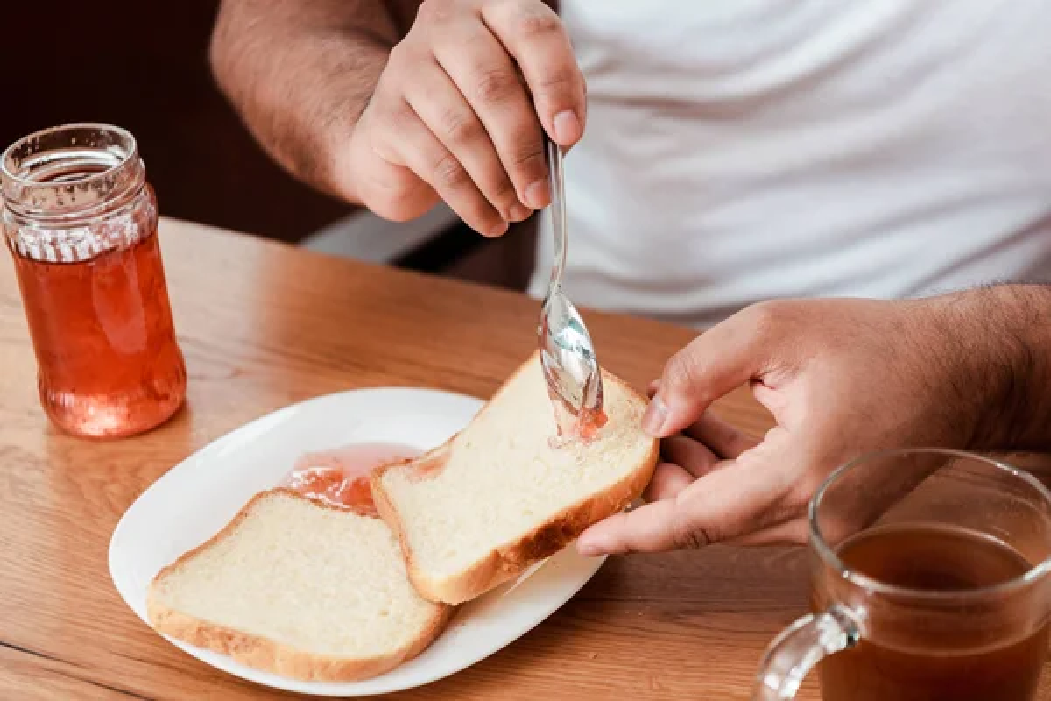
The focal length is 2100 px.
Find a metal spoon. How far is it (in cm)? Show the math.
Location: (566, 328)
Endpoints: (549, 139), (573, 430)
Span in the image = √((573 - 549)² + (430 - 139)²) = 292 px
True span ≈ 11.8 cm
Depth = focal length × true span / span in the image = 2100 × 11.8 / 292 = 84.9 cm
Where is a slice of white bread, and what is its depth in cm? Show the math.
Location: (298, 594)
Endpoints: (155, 580), (449, 608)
Span in the image = √((449 - 155)² + (608 - 580)²) = 295 px
True span ≈ 11.3 cm
Depth = focal length × true span / span in the image = 2100 × 11.3 / 295 = 80.4 cm
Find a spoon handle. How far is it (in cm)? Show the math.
Location: (557, 211)
Endpoints: (549, 137), (559, 286)
Span in the image = √((559 - 549)² + (286 - 137)²) = 149 px
True span ≈ 6.0 cm
Depth = focal length × true span / span in the image = 2100 × 6.0 / 149 = 84.6 cm
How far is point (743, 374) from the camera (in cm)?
78.1
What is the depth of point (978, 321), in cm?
82.6
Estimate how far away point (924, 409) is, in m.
0.78
